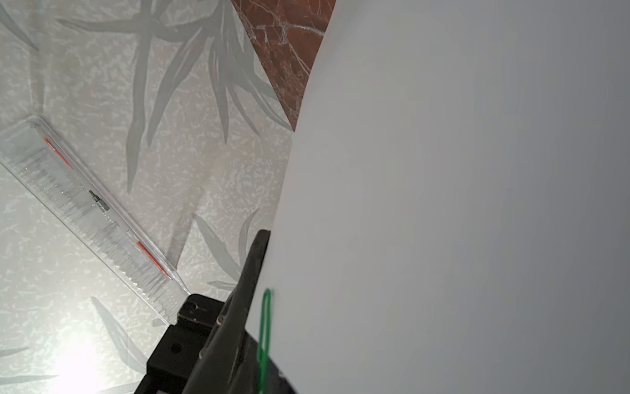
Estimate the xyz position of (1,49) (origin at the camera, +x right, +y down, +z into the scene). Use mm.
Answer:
(-426, -187, 365)

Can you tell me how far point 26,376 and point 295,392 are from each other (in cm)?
70.0

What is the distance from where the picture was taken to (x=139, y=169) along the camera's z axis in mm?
513

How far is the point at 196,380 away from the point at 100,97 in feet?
1.605

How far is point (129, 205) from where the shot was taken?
517 millimetres

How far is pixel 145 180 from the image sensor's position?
52.4 cm

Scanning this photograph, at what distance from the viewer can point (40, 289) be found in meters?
0.462

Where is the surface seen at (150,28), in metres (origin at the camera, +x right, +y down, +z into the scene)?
(-0.267, -0.254, 0.469)

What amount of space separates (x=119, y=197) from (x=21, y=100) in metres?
0.188

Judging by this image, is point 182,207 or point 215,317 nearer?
point 215,317

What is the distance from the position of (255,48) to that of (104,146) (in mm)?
294

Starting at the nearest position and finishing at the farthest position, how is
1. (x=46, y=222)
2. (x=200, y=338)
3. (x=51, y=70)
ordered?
(x=200, y=338) < (x=51, y=70) < (x=46, y=222)

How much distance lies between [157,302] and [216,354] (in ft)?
1.863

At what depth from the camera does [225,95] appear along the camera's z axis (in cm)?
57.4

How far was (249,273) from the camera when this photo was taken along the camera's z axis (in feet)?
0.400

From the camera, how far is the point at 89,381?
0.555m

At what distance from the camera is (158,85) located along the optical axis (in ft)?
1.634

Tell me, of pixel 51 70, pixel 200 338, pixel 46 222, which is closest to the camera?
pixel 200 338

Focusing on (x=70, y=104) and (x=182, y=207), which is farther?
(x=182, y=207)

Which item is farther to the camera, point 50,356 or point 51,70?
point 50,356

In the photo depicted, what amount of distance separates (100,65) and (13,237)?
0.939 feet

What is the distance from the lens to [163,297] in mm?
599

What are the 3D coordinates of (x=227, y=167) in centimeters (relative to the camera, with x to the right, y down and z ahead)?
(-18.3, -5.7, 61.7)
